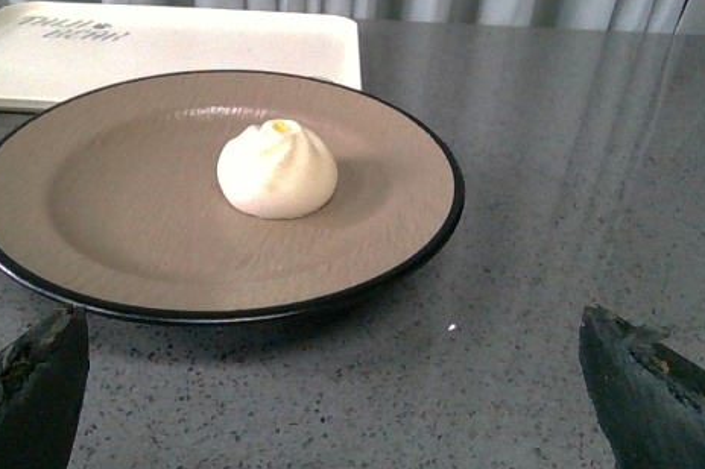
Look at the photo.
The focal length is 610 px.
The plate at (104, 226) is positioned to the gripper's left.
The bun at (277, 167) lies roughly 17.7 cm from the fingertips.
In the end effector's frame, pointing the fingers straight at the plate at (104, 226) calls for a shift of 8.6 cm to the left and 8.6 cm down.
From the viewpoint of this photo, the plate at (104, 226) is 28.0 cm away.
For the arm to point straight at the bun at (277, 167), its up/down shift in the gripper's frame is 6.0 cm down.
